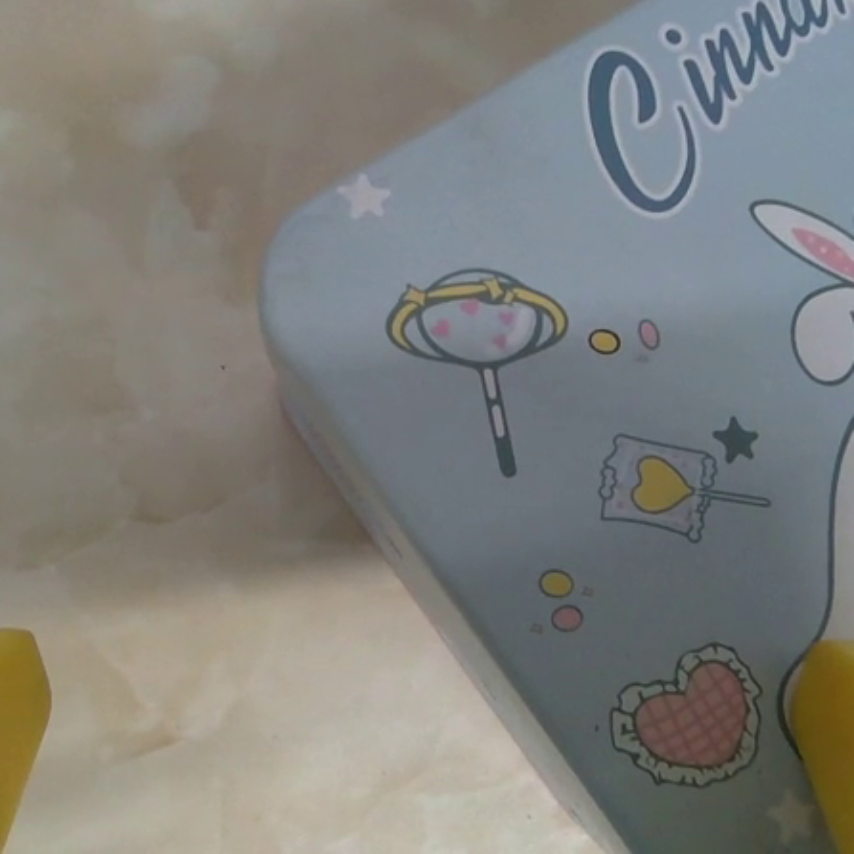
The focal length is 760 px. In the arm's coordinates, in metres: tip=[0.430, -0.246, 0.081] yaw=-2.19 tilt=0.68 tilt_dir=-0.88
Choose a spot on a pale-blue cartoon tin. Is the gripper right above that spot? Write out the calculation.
Pale-blue cartoon tin: at (715, 318)
Going straight down, the gripper lands at: (356, 624)
Error right in the picture ≈ 0.036 m
Error up in the picture ≈ 0.046 m
Picture right, in the arm's axes = (cos(yaw), sin(yaw)) = (cos(-2.19), sin(-2.19)) = (-0.580, -0.814)
Picture up, in the arm's axes = (-sin(yaw), cos(yaw)) = (0.814, -0.580)
Move = error right × picture right + error up × picture up = 0.036 × (-0.580, -0.814) + 0.046 × (0.814, -0.580) = (0.017, -0.056) m
Goal = tip + move = (0.430, -0.246) + (0.017, -0.056) = (0.447, -0.302) m
Distance to move = √(0.017² + (-0.056)²) = 0.059 m
Lined up (within 0.02 m)? 0.059 ≥ 0.02, so no
